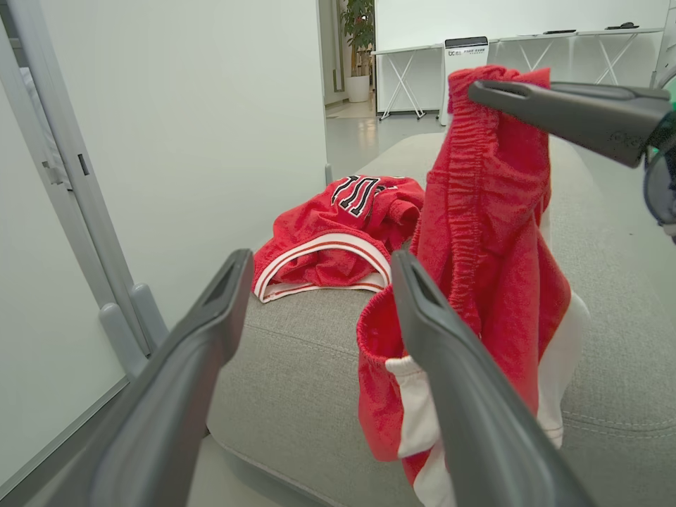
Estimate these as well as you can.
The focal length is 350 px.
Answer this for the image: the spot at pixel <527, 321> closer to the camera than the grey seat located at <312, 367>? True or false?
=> True.
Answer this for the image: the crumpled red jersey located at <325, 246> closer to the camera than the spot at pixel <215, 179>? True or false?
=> True.
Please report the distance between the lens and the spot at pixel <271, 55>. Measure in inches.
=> 37.7 inches.
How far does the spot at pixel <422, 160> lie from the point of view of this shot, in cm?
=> 82.4 centimeters.
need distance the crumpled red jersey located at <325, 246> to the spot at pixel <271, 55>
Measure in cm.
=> 81.9 centimeters.
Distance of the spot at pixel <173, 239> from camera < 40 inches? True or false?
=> True.
